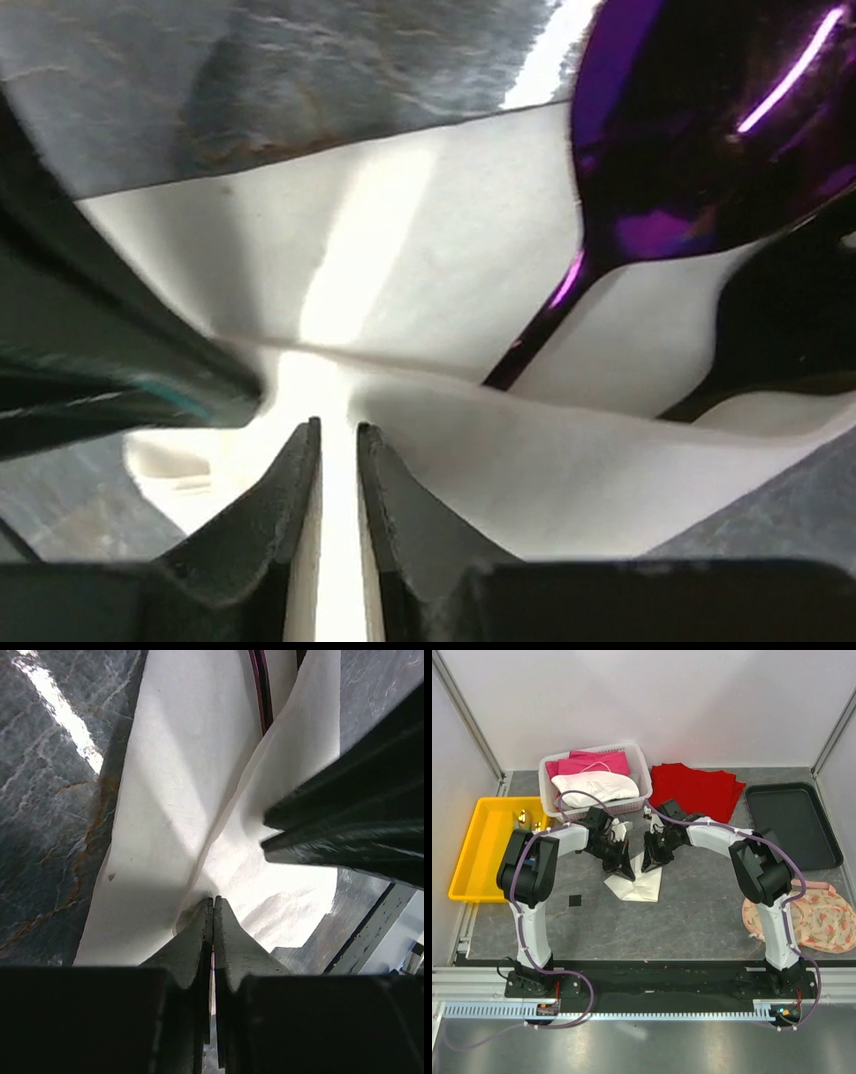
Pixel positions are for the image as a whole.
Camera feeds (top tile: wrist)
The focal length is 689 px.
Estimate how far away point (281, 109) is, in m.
0.139
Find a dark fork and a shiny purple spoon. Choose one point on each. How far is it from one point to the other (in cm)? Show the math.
Dark fork: at (825, 301), depth ~ 9.5 cm
Shiny purple spoon: at (702, 99), depth ~ 9.4 cm
Difference across the image ~ 3.3 cm
Depth difference = 9.5 - 9.4 = 0.1 cm
Distance = sqrt(difference across the image**2 + depth difference**2) = sqrt(3.3**2 + 0.1**2) = 3.3 cm
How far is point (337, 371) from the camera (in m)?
0.157
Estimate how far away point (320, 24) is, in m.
0.126
